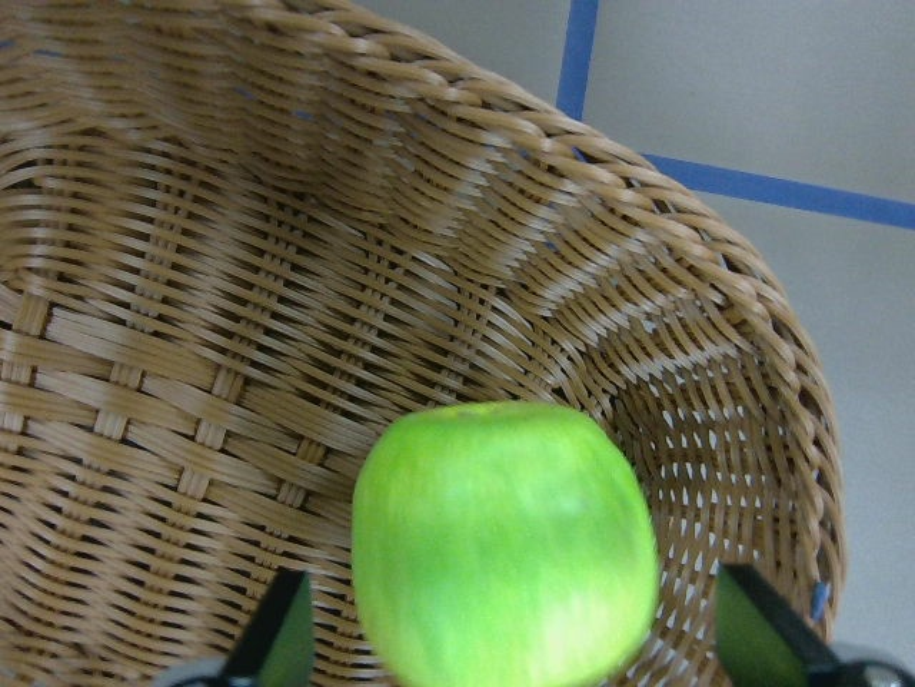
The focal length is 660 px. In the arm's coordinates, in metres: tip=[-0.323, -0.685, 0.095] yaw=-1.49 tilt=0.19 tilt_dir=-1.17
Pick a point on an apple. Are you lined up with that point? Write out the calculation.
Apple: at (506, 571)
Where the gripper would land: (510, 585)
Offset right in the picture: about -0.002 m
Offset up in the picture: about 0.004 m
Picture right, in the arm's axes = (cos(yaw), sin(yaw)) = (cos(-1.49), sin(-1.49)) = (0.081, -0.997)
Picture up, in the arm's axes = (-sin(yaw), cos(yaw)) = (0.997, 0.081)
Move = offset right * picture right + offset up * picture up = -0.002 * (0.081, -0.997) + 0.004 * (0.997, 0.081) = (0.004, 0.002) m
Target = tip + move = (-0.323, -0.685) + (0.004, 0.002) = (-0.319, -0.683) m
Distance to move = sqrt(0.004^2 + 0.002^2) = 0.004 m
Lined up (within 0.02 m)? 0.004 < 0.02, so yes
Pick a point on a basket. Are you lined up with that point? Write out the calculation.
Basket: at (290, 228)
Where the gripper would land: (510, 585)
Offset right in the picture: about -0.055 m
Offset up in the picture: about 0.094 m
Picture right, in the arm's axes = (cos(yaw), sin(yaw)) = (cos(-1.49), sin(-1.49)) = (0.081, -0.997)
Picture up, in the arm's axes = (-sin(yaw), cos(yaw)) = (0.997, 0.081)
Move = offset right * picture right + offset up * picture up = -0.055 * (0.081, -0.997) + 0.094 * (0.997, 0.081) = (0.089, 0.062) m
Target = tip + move = (-0.323, -0.685) + (0.089, 0.062) = (-0.234, -0.623) m
Distance to move = sqrt(0.089^2 + 0.062^2) = 0.108 m
Lined up (within 0.02 m)? 0.108 >= 0.02, so no
